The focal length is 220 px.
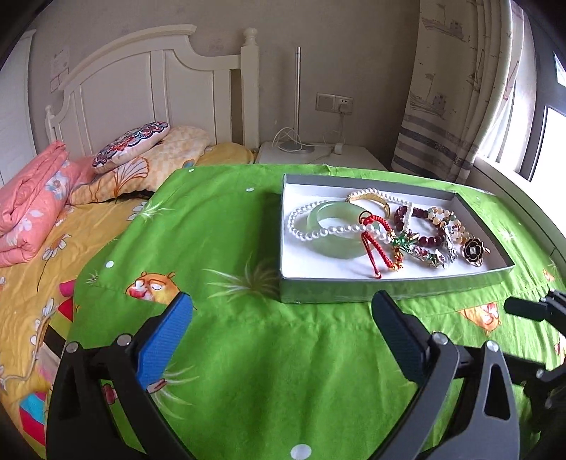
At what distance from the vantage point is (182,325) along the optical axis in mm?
94

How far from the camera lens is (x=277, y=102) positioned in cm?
86.5

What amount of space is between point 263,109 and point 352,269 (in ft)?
3.047

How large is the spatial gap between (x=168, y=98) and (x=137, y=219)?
2.915 ft

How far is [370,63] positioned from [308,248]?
101.4 centimetres

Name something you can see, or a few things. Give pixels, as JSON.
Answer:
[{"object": "green bangle", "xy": [329, 230]}, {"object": "white pearl necklace", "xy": [311, 232]}]

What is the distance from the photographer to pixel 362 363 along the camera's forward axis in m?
0.125

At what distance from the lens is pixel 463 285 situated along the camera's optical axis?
0.156m

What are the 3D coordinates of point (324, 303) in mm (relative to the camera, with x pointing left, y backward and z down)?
(-34, -166, 56)

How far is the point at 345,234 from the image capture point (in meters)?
0.195

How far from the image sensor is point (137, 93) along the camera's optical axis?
73.4 cm

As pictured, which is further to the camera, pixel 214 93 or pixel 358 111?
pixel 358 111

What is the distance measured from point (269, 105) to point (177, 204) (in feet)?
2.678

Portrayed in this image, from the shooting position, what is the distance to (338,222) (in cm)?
24.4

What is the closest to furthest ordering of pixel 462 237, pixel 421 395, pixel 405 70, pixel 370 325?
pixel 421 395, pixel 370 325, pixel 462 237, pixel 405 70

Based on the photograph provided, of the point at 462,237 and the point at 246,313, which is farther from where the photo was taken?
the point at 462,237

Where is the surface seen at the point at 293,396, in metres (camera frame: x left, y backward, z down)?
(-0.007, -0.109, 0.103)

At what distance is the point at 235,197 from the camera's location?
11.12 inches
